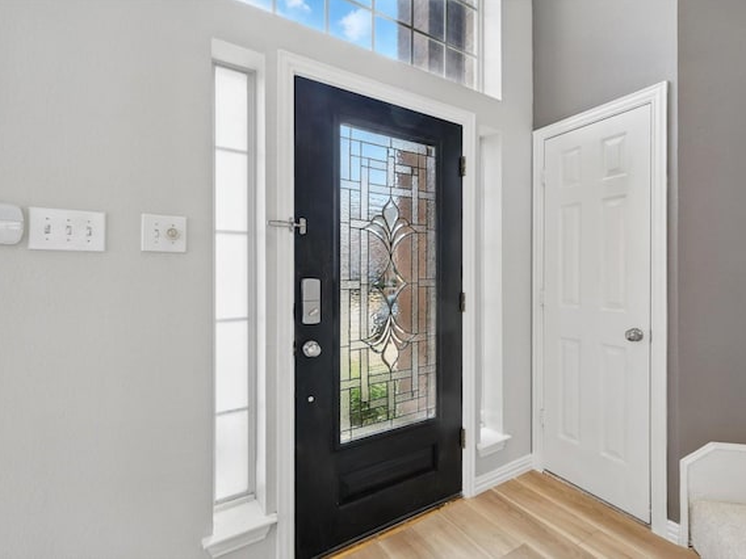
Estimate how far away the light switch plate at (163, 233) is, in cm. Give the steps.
Edges: (140, 233), (187, 233)
True size ≈ 14.9 cm
Size in pixels = 187 - 140 = 47 px
Focal length ≈ 400 px
Distance = focal length × true size / size in pixels = 400 × 14.9 / 47 = 126.8 cm
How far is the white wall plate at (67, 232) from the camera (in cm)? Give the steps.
Edges: (28, 229), (105, 232)
True size ≈ 22.3 cm
Size in pixels = √((105 - 28)² + (232 - 229)²) = 77 px
Distance = focal length × true size / size in pixels = 400 × 22.3 / 77 = 115.8 cm
